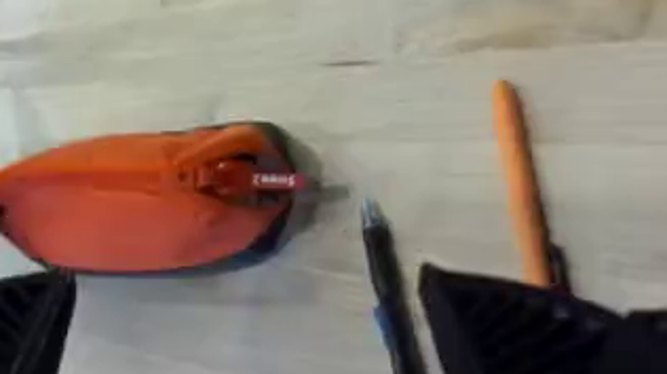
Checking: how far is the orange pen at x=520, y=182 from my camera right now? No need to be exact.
Estimated at 14 in.

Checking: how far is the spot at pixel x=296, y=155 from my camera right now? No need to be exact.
Estimated at 17 in.

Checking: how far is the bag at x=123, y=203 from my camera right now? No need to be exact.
Estimated at 16 in.

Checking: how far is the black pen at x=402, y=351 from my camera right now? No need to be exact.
Estimated at 14 in.

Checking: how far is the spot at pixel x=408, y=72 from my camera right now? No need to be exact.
Estimated at 16 in.

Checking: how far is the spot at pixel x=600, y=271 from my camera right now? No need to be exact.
Estimated at 13 in.

